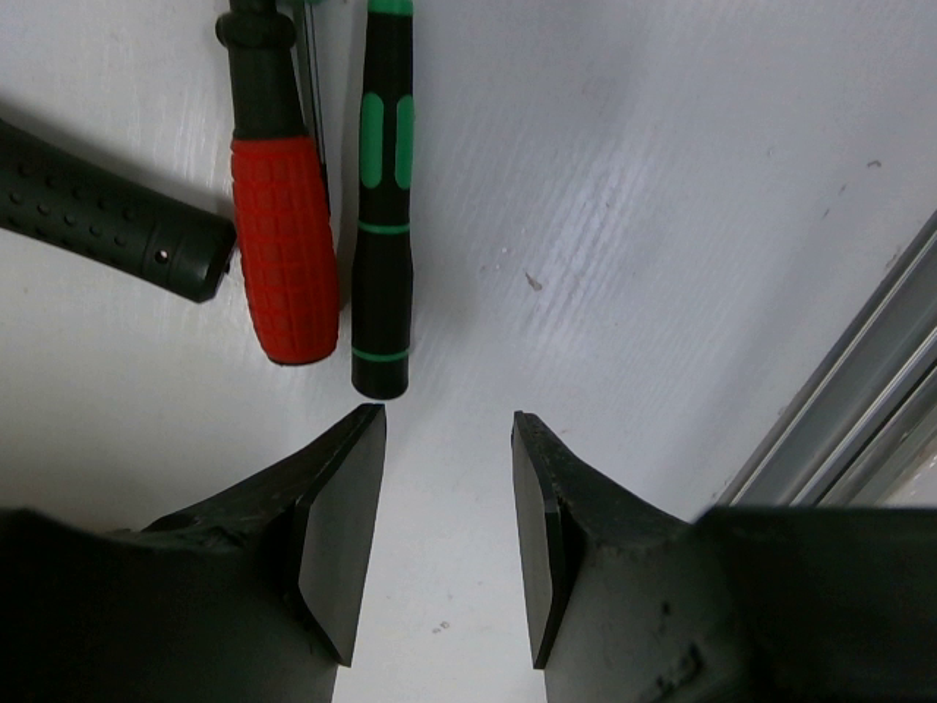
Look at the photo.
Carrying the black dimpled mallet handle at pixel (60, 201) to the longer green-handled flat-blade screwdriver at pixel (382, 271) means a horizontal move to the right in the frame.
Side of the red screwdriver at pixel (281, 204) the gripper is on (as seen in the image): right
